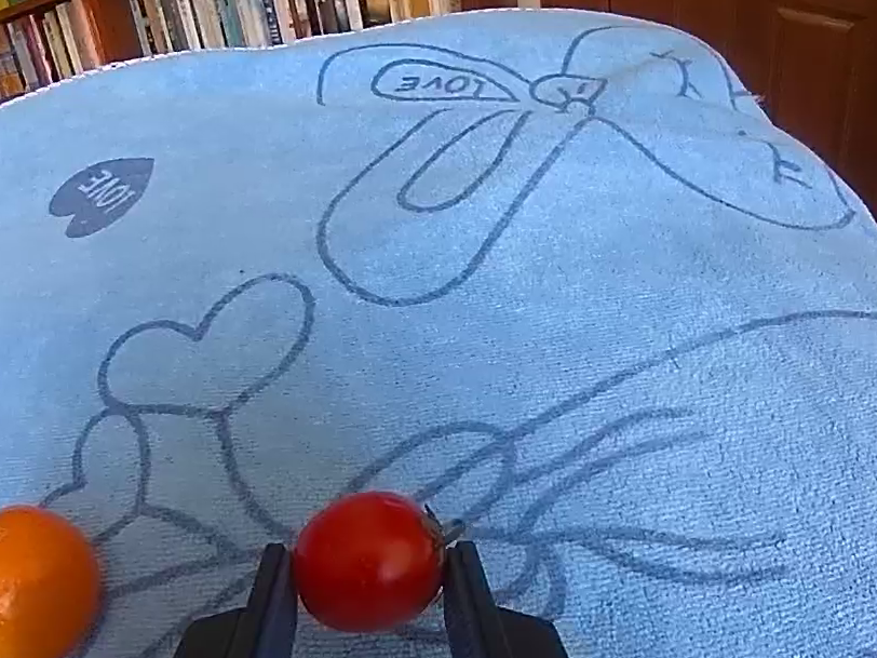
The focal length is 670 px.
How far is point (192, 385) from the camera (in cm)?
20.5
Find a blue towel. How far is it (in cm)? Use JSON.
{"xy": [523, 272], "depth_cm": 22.1}
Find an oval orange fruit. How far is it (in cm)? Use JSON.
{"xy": [25, 589], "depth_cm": 13.0}
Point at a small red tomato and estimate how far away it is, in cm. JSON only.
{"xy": [366, 565], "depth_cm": 10.6}
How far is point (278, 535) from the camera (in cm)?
16.3
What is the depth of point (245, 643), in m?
0.085
